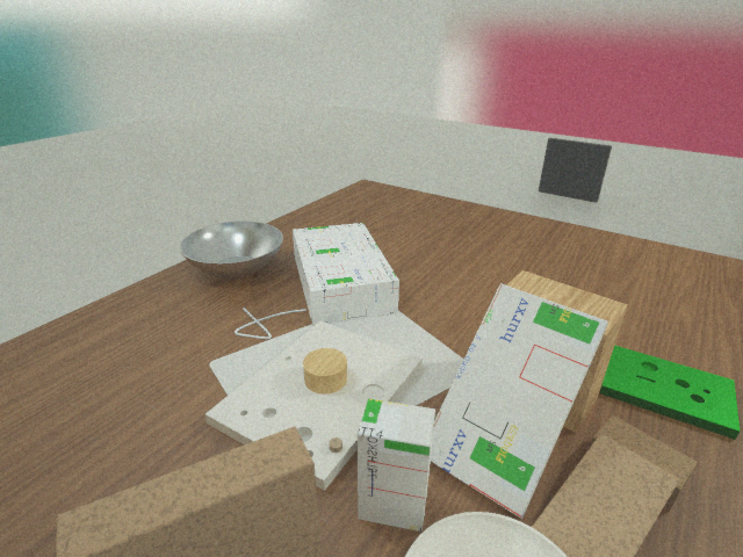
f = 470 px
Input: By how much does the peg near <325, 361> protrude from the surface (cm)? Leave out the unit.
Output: 2.8
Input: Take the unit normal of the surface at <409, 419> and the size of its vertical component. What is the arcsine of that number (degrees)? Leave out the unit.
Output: 90
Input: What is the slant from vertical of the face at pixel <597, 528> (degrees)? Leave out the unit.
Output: 75
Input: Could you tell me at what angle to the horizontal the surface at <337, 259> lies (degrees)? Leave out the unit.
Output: 0
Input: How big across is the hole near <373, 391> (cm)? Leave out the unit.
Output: 2.6
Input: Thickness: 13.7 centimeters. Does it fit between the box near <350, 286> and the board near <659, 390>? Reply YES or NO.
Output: YES
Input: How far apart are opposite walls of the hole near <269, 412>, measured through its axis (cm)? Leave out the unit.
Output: 1.6
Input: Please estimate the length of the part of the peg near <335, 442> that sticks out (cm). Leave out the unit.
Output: 0.7
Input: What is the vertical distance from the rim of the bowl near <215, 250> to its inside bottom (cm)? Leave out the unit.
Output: 5.2
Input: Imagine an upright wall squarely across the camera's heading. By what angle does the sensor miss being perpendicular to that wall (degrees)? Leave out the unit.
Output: 60
